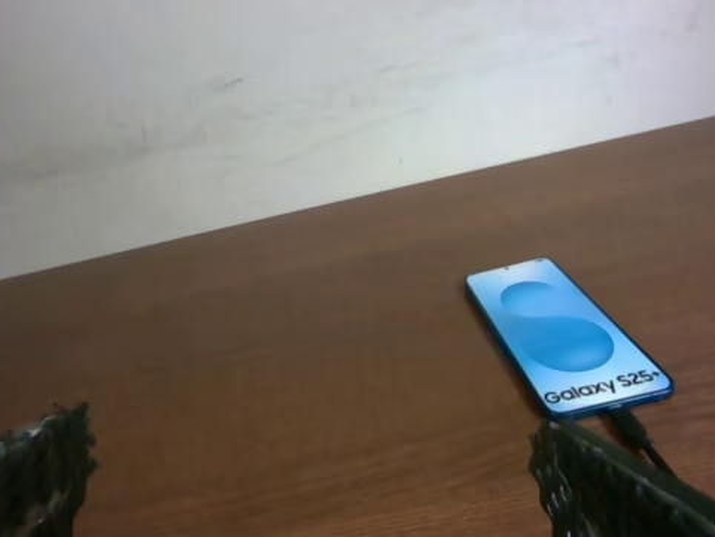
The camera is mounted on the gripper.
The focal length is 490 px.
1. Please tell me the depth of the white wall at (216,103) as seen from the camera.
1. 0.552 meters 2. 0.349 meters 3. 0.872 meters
1.
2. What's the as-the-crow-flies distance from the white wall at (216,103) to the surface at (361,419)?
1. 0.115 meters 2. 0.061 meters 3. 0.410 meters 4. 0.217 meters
3.
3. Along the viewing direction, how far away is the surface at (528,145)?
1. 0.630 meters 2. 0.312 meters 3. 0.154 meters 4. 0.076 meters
1.
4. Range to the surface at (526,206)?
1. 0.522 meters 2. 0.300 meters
1.
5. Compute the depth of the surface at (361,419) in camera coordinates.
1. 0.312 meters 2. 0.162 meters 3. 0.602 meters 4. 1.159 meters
1.
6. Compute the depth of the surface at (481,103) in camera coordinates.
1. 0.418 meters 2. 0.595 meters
2.
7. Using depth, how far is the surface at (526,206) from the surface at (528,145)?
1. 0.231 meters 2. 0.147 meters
2.
